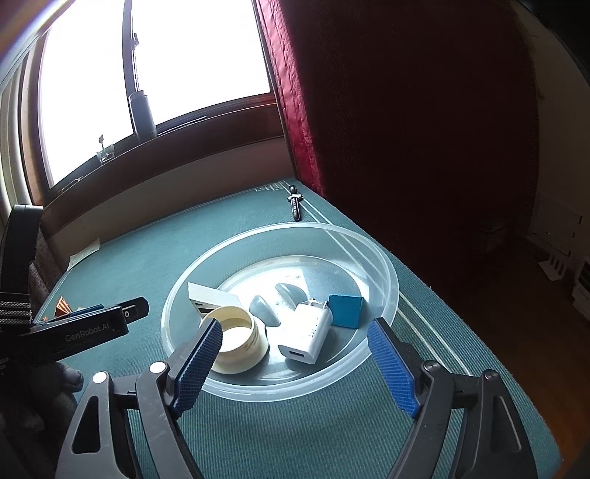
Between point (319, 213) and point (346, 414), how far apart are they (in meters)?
0.330

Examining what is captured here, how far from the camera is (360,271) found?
25.0cm

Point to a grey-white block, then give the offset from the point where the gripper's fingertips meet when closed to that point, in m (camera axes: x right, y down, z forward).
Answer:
[207,294], offset (-0.091, -0.001, 0.086)

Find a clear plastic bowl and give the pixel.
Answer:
[390, 279]

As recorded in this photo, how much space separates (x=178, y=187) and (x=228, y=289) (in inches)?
19.76

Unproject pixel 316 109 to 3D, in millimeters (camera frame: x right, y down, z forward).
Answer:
(40, -296, 378)

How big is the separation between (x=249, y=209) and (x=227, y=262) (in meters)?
0.215

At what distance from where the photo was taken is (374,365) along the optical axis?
0.159 metres

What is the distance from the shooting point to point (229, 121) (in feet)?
1.827

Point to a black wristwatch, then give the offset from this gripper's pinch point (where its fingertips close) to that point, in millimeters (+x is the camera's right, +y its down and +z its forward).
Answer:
[295,206], offset (-3, -135, 281)

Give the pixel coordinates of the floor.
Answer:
(534, 313)

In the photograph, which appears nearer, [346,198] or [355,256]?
[355,256]

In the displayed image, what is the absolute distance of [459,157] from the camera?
51.0 centimetres

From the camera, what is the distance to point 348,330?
7.48 inches

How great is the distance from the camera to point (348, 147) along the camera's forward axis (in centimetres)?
42.5

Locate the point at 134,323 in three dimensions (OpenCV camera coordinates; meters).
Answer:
(-0.214, 0.085, 0.236)

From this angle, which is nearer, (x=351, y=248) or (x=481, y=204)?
(x=351, y=248)

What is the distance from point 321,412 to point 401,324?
10.5 centimetres

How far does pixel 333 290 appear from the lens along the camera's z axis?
236 mm

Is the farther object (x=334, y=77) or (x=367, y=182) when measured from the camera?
(x=367, y=182)

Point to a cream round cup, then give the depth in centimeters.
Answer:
(240, 340), 18.5 centimeters

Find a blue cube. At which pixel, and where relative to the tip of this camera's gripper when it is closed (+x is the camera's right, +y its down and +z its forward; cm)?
(346, 310), offset (4.3, 0.9, 6.6)

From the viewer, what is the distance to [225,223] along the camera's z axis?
0.436m
